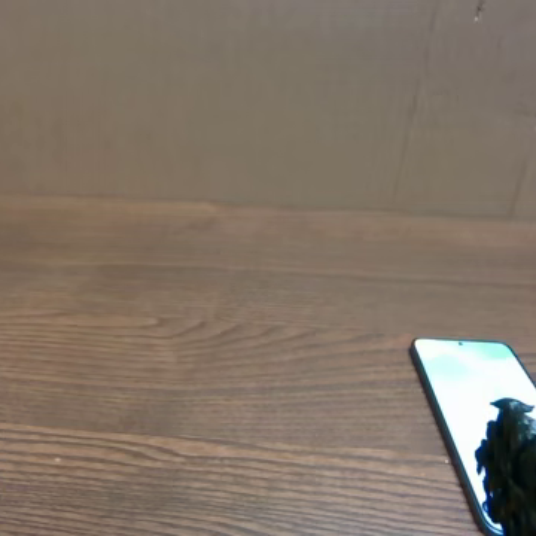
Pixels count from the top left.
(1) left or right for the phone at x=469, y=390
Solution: right
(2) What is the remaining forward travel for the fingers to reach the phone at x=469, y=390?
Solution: 184 mm
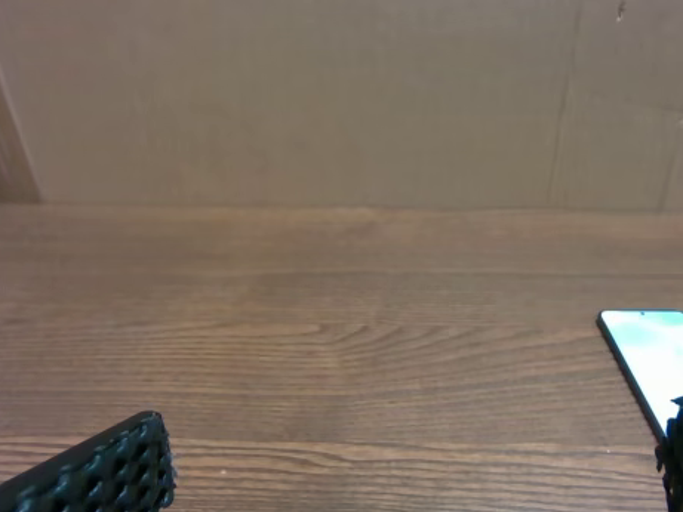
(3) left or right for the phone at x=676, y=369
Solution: right
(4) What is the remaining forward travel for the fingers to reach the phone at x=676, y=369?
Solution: 208 mm
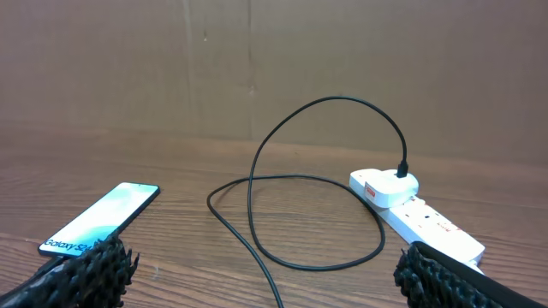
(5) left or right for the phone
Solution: left
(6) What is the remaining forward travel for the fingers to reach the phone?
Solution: 240 mm
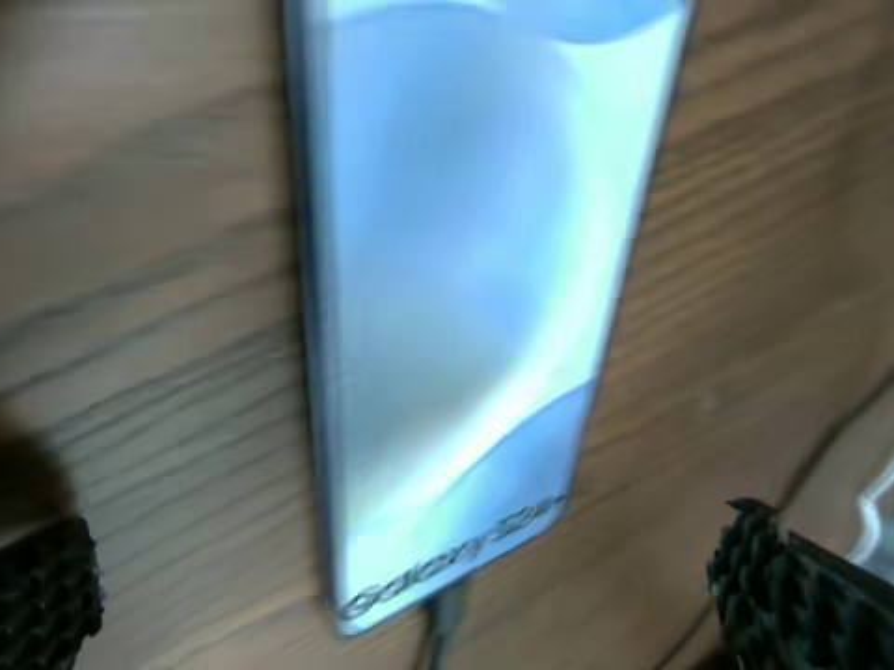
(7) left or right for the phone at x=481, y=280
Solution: right
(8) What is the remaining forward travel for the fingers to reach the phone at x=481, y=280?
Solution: 35 mm
